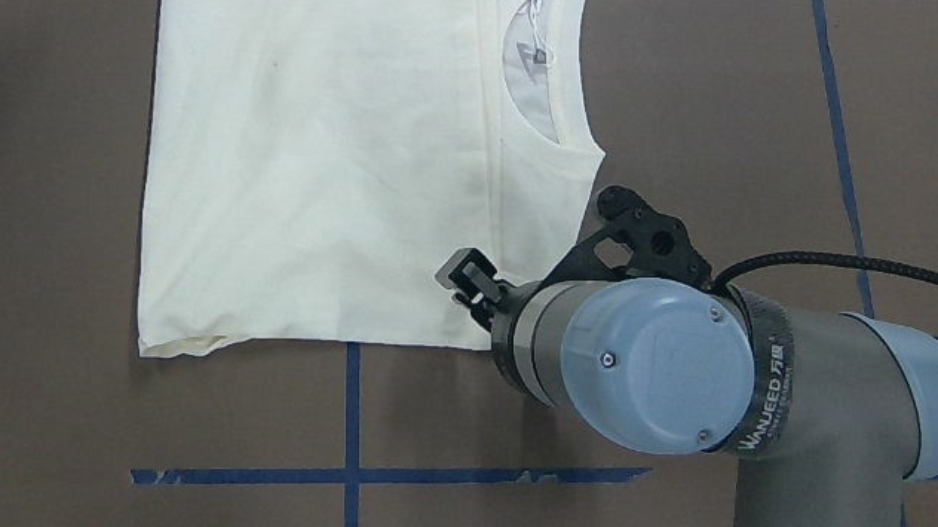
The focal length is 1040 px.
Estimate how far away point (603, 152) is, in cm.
84.1
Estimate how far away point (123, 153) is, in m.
0.846
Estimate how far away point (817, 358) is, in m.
0.488
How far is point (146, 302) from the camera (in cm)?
77.5
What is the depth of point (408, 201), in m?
0.822
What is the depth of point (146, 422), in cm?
76.8
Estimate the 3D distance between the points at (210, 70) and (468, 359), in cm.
31.1
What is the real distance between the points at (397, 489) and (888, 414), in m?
0.377
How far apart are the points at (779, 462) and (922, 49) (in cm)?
52.8
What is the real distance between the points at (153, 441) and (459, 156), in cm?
31.8
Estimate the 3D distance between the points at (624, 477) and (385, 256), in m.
0.238
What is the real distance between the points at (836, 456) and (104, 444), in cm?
50.9
